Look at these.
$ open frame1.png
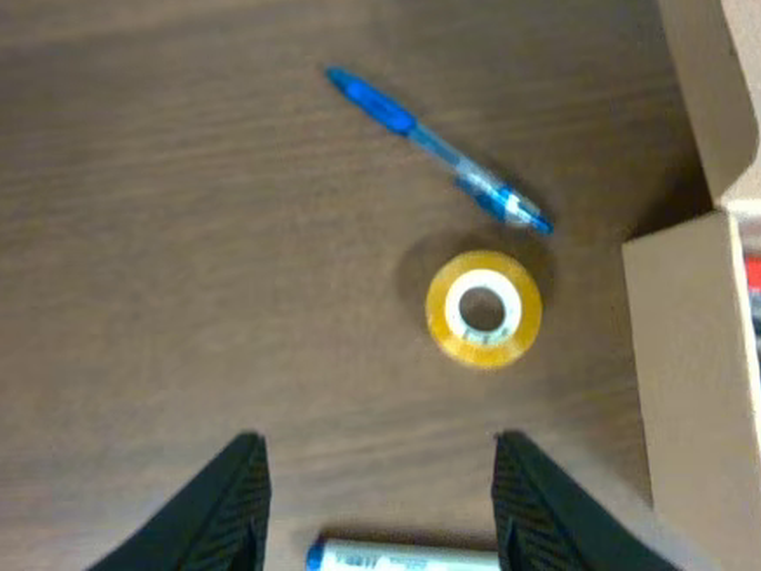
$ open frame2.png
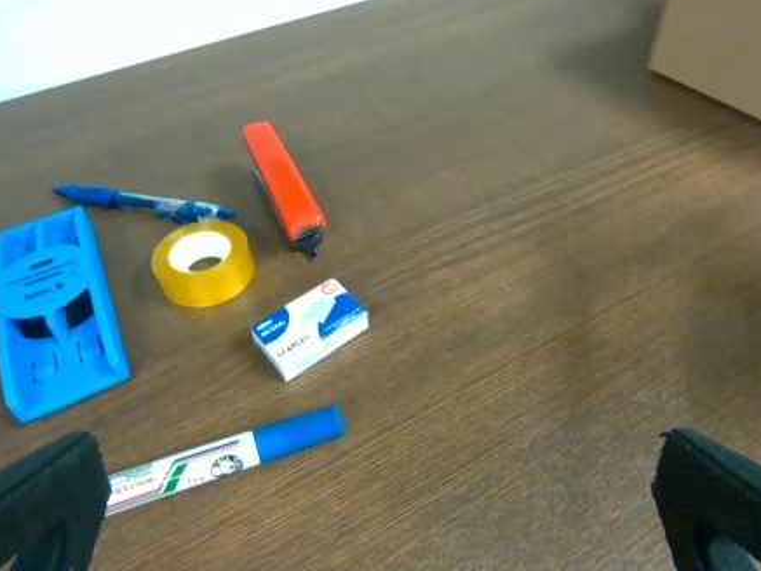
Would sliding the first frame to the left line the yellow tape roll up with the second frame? Yes.
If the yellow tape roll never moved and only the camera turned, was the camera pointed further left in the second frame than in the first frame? No.
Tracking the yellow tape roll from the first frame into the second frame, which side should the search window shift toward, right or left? Left.
